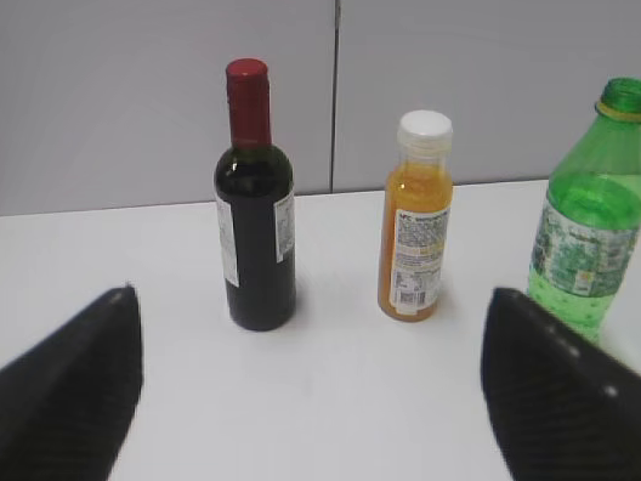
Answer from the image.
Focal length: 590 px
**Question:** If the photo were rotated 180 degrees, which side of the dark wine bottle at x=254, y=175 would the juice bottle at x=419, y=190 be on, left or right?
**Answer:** Left

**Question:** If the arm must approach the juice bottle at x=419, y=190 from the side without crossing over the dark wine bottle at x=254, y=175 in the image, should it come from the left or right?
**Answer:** Right

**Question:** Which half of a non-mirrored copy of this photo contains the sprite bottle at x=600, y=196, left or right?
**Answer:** Right

